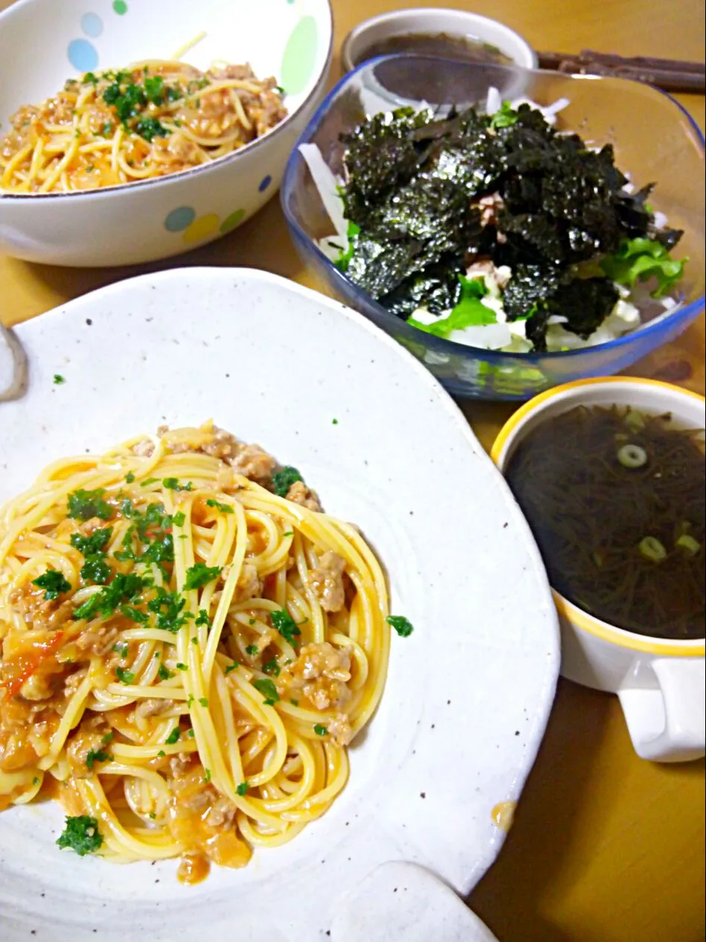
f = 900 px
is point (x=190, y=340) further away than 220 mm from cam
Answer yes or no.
Yes.
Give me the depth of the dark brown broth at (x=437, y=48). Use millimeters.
510
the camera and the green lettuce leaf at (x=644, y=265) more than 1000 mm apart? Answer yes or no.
No.
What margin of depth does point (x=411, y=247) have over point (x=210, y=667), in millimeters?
79
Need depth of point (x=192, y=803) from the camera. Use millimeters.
320
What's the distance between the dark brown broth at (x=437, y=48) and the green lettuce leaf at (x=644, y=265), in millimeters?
192
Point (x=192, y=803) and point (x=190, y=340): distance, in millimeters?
184
